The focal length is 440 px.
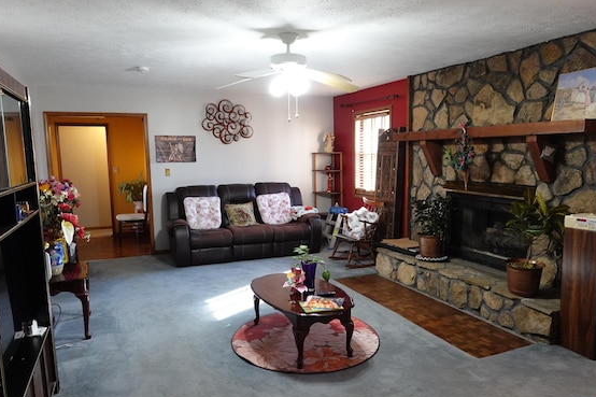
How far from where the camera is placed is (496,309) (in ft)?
12.0

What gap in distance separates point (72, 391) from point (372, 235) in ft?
12.9

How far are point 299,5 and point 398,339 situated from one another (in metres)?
2.50

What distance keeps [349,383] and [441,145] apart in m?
3.19

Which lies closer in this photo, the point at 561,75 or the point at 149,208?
the point at 561,75

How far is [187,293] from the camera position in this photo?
4.60 metres

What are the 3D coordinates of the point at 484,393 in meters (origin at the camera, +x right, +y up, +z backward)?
(1.12, -1.17, -2.60)

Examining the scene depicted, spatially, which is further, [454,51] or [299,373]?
[454,51]

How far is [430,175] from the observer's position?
5.19 m

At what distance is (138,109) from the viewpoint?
6.27 metres

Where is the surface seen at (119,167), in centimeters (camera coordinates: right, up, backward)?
(-334, 58, -821)

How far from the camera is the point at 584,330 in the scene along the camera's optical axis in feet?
10.0

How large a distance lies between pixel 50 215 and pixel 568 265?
385 centimetres

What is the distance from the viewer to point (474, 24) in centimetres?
318

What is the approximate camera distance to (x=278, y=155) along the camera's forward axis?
23.4 ft

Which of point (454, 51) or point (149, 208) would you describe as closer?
point (454, 51)

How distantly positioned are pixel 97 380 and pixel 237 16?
2.55m

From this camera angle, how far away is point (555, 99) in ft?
12.0

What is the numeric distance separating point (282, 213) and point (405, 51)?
10.7 ft

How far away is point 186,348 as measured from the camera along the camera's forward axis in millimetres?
3267

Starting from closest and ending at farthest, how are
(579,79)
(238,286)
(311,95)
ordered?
1. (579,79)
2. (238,286)
3. (311,95)

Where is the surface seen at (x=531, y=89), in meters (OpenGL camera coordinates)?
(2.08, 0.96, -3.92)

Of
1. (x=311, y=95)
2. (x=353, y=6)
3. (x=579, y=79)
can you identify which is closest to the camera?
(x=353, y=6)
